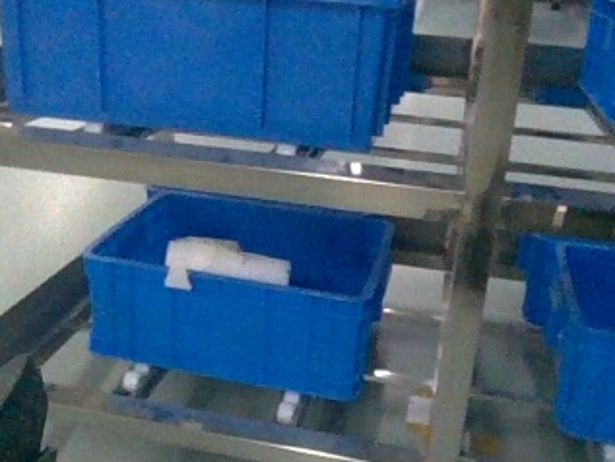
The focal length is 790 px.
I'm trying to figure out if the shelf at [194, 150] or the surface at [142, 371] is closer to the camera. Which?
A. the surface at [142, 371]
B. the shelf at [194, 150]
B

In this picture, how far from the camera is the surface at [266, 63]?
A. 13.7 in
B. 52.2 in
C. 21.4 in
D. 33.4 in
D

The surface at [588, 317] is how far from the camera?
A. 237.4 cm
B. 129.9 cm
B

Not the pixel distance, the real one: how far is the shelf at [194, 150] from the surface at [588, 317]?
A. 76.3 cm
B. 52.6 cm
A

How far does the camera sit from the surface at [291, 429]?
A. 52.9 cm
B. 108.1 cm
B

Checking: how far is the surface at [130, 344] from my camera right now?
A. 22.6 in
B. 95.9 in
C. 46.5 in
C

